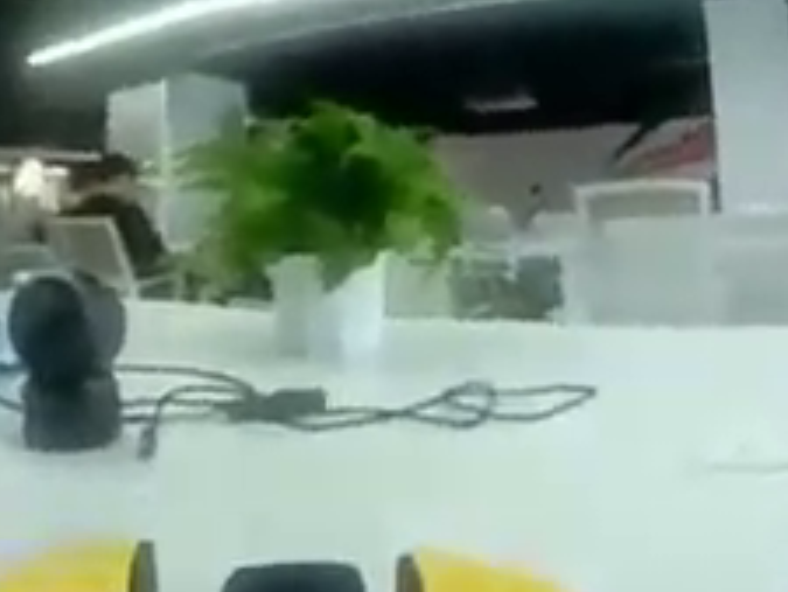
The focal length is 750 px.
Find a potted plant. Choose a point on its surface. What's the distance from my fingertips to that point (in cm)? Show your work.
Where the fingertips would meet: pixel (365, 499), depth ≈ 12.8 cm
Potted plant: pixel (323, 194), depth ≈ 84.2 cm
Ahead = object depth - fingertip depth = 84.2 - 12.8 = 71.4 cm
Right of the fingertips ≈ 1.1 cm
Down from the fingertips ≈ -5.7 cm
Straight-line distance = sqrt(ahead^2 + right^2 + down^2) = sqrt(71.4^2 + 1.1^2 + (-5.7)^2) = 71.6 cm
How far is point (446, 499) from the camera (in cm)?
42.7
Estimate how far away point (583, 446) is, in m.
0.510
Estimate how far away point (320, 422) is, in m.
0.614
